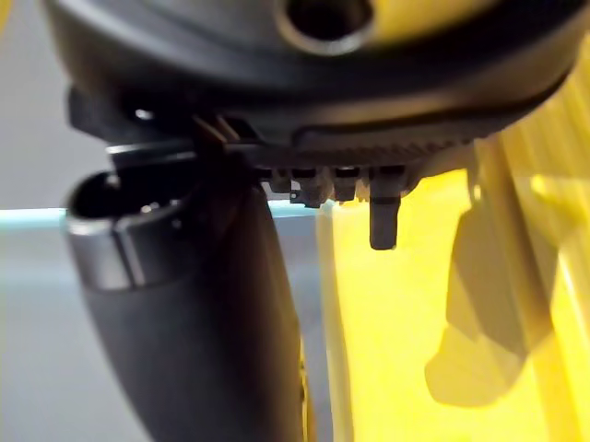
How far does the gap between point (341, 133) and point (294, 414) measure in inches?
2.90

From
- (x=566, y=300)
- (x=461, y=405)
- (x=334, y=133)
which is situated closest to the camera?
(x=334, y=133)

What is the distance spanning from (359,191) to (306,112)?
68 millimetres

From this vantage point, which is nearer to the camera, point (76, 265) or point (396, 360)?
point (76, 265)

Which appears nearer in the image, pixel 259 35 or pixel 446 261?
pixel 259 35

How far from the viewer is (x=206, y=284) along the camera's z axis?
0.050m

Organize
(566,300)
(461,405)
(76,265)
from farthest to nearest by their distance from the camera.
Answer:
1. (461,405)
2. (566,300)
3. (76,265)

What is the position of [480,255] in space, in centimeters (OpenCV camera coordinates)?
(9.9, 1.6, 15.3)

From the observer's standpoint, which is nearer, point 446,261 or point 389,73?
point 389,73

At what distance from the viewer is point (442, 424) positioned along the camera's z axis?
147 millimetres

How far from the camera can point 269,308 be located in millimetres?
64

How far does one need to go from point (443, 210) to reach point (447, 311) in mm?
61

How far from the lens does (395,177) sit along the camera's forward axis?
11.2 centimetres

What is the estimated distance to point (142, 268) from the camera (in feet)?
0.144

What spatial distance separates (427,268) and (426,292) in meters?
0.015

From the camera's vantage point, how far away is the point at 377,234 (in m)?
0.136

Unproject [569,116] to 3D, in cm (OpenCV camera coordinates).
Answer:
(12.1, -4.9, 12.3)

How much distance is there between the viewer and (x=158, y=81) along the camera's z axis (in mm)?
55

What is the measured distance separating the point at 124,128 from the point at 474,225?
166 mm

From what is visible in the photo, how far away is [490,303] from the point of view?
0.155 metres

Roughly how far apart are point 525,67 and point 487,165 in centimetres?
13.0

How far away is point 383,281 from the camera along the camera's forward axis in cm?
18.2

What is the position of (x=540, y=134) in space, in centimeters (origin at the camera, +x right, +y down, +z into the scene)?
(11.4, -4.3, 13.1)
